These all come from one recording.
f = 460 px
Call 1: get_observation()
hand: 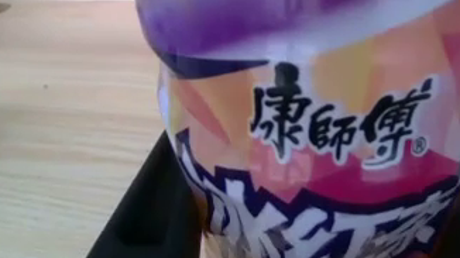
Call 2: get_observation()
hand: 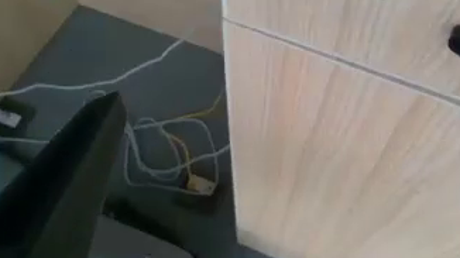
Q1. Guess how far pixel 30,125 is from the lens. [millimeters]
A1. 1379 mm

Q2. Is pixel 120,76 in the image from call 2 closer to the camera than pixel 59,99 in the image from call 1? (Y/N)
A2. N

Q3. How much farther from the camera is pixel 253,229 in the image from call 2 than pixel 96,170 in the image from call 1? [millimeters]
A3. 698 mm

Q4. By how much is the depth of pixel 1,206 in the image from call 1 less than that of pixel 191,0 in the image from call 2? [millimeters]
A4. 1006 mm

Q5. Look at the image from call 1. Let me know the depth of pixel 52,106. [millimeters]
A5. 366 mm

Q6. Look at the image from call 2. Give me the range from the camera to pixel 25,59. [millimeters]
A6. 1442 mm

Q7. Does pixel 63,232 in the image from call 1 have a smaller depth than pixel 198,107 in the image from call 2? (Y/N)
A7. Y

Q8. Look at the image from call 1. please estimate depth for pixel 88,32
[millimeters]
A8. 480 mm

